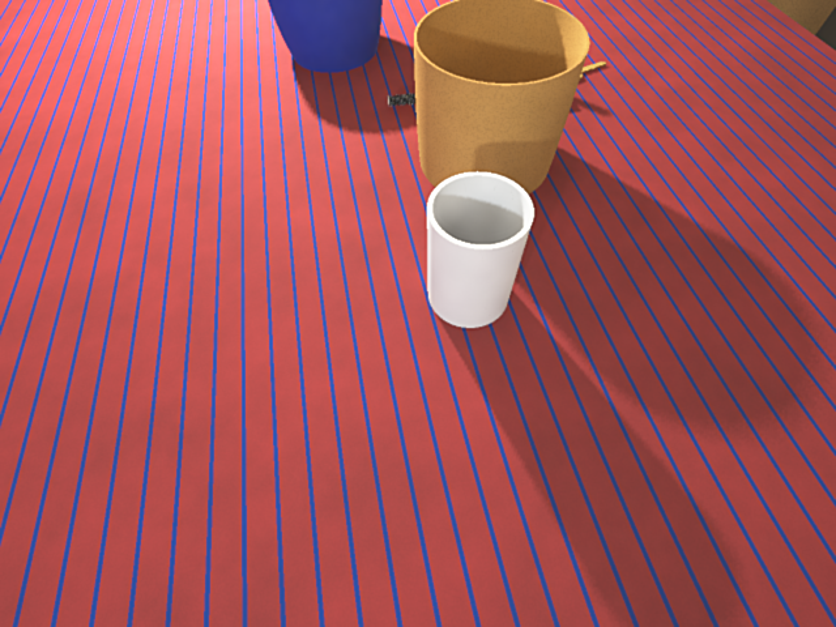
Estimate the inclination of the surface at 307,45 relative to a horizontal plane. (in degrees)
80

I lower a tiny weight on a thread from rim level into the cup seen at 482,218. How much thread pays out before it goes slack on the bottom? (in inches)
2.8

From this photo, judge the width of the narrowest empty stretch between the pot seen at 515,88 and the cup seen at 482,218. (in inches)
2.1

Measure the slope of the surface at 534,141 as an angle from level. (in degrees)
89

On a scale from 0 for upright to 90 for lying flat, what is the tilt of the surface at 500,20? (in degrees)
0

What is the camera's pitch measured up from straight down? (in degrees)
31

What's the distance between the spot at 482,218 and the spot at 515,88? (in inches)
2.9

